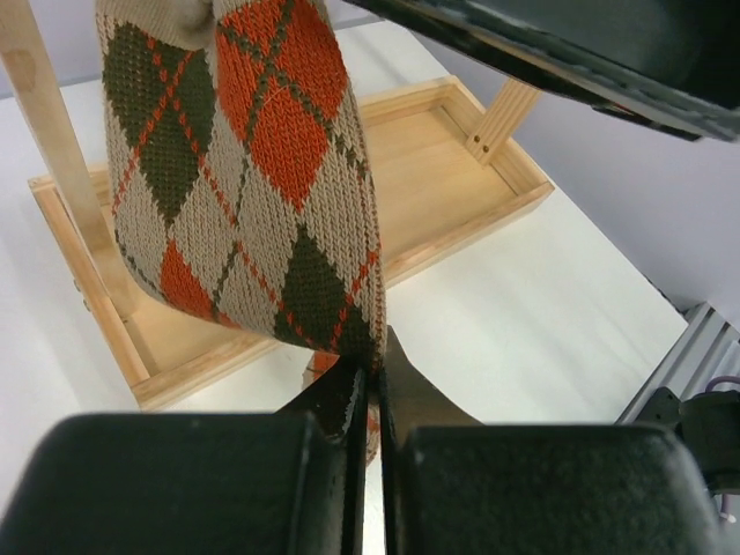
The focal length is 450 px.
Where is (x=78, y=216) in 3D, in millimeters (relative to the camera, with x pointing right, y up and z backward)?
(-190, 40, -285)

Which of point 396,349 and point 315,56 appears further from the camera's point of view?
point 396,349

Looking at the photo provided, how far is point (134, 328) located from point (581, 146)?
68.5 centimetres

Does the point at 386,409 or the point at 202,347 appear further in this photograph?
the point at 202,347

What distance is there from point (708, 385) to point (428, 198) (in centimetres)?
46.0

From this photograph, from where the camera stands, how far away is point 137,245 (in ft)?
0.400

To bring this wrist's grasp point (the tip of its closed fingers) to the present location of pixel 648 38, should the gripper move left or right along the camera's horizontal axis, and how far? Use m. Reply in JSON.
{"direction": "right", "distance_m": 0.047}

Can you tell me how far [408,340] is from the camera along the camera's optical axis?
0.508m

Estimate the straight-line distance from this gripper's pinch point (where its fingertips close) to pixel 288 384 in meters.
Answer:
0.318

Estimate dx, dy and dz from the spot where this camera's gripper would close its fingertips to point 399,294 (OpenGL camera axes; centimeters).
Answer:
(2.9, 0.1, -38.4)

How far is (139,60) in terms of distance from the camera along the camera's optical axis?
112 mm

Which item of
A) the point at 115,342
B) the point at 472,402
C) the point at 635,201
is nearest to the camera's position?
the point at 115,342

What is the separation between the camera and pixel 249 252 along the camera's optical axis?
10.8cm

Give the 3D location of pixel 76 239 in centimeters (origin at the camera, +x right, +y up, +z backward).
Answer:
(-26.3, 3.5, -39.3)

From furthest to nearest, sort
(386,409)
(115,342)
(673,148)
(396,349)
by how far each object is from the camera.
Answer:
1. (673,148)
2. (115,342)
3. (396,349)
4. (386,409)

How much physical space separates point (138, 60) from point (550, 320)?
1.844ft

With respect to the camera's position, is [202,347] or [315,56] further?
[202,347]

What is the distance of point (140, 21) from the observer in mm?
109

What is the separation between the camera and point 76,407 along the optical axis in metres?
0.379

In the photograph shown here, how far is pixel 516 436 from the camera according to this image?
34 mm

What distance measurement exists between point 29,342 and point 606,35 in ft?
1.560

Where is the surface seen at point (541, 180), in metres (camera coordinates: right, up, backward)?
(0.233, 0.139, -0.636)

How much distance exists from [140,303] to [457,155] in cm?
47.4

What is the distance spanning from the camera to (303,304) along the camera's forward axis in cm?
10.5

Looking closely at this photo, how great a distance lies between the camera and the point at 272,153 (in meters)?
0.098

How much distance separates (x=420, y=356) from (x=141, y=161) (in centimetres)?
41.7

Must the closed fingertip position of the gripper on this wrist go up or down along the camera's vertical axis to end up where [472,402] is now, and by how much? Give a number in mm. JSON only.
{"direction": "down", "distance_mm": 116}
